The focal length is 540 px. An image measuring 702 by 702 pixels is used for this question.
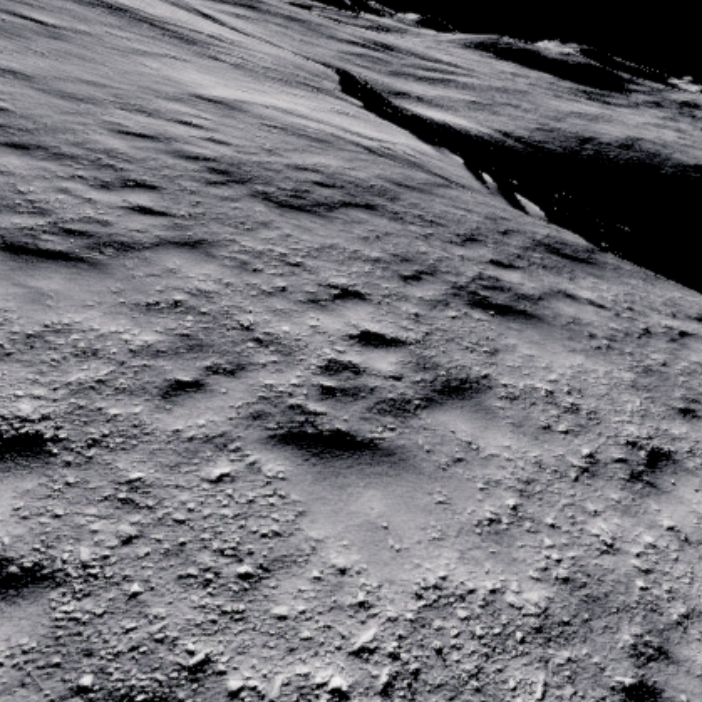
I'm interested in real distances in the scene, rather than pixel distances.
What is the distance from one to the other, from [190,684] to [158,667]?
196 millimetres

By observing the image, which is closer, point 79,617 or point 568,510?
point 79,617

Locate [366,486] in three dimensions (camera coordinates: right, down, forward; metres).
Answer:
(0.14, 1.08, 4.35)

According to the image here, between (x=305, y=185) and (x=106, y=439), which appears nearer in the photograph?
(x=106, y=439)

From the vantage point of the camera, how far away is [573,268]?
33.5 feet

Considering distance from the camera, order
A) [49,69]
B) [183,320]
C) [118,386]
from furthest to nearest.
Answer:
[49,69], [183,320], [118,386]

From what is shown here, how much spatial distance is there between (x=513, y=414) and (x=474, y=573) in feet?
6.98

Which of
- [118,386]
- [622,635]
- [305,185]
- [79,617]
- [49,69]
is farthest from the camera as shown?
[49,69]

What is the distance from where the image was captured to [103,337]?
5.32 metres

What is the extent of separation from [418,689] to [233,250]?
19.2 feet

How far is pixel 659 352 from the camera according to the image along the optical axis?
7633mm

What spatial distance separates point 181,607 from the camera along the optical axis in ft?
10.9

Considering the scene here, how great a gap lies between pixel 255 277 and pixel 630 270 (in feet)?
27.7

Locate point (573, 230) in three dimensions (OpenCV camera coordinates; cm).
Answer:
(767, -415, 1753)

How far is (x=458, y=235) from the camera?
33.5 feet

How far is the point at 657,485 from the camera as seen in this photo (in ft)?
16.6

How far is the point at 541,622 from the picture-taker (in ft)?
11.9

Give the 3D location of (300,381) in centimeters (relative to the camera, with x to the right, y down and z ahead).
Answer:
(-46, 28, 535)

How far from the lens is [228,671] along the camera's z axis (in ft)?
10.1

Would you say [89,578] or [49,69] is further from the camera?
[49,69]

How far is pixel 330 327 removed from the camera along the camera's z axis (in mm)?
6317

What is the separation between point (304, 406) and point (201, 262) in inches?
117

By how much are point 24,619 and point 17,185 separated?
6605 mm
